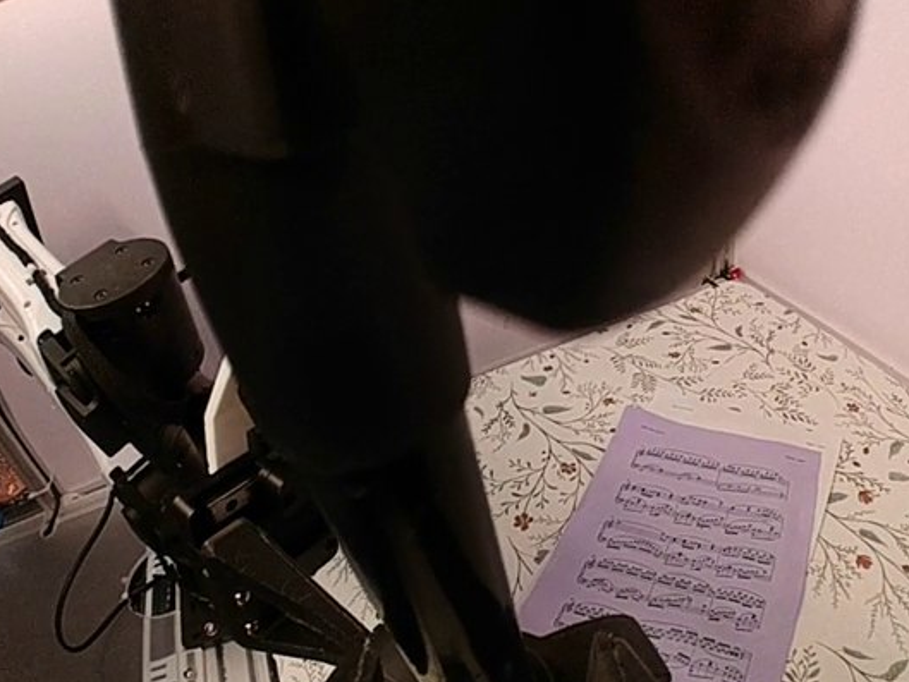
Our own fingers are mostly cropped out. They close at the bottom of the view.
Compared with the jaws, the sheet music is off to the right.
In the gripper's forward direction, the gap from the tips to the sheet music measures 0.300 m.
